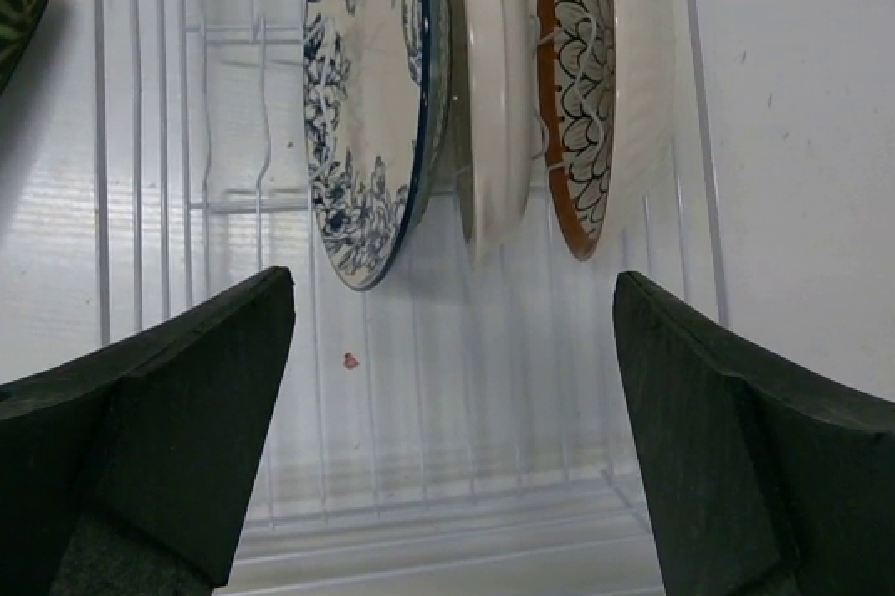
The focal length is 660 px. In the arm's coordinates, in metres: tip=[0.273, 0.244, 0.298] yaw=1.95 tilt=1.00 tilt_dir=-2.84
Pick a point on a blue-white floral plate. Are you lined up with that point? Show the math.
Blue-white floral plate: pixel (378, 30)
Where the gripper would land, going straight down: (417, 283)
Gap right in the picture ≈ -0.024 m
Gap up in the picture ≈ 0.124 m
Picture right, in the arm's axes = (cos(yaw), sin(yaw)) = (cos(1.95), sin(1.95)) = (-0.370, 0.929)
Picture up, in the arm's axes = (-sin(yaw), cos(yaw)) = (-0.929, -0.370)
Move = gap right * picture right + gap up * picture up = -0.024 * (-0.370, 0.929) + 0.124 * (-0.929, -0.370) = (-0.106, -0.068) m
Target = tip + move = (0.273, 0.244) + (-0.106, -0.068) = (0.167, 0.176) m
Length of the move = sqrt((-0.106)^2 + (-0.068)^2) = 0.126 m
Lined up (within 0.02 m)? 0.126 >= 0.02, so no
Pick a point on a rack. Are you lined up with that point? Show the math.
Rack: pixel (445, 457)
Where the gripper would land, going straight down: (417, 283)
Gap right in the picture ≈ 0.019 m
Gap up in the picture ≈ -0.111 m
Picture right, in the arm's axes = (cos(yaw), sin(yaw)) = (cos(1.95), sin(1.95)) = (-0.370, 0.929)
Picture up, in the arm's axes = (-sin(yaw), cos(yaw)) = (-0.929, -0.370)
Move = gap right * picture right + gap up * picture up = 0.019 * (-0.370, 0.929) + (-0.111) * (-0.929, -0.370) = (0.096, 0.059) m
Target = tip + move = (0.273, 0.244) + (0.096, 0.059) = (0.369, 0.303) m
Length of the move = sqrt(0.096^2 + 0.059^2) = 0.113 m
Lined up (within 0.02 m)? 0.113 >= 0.02, so no
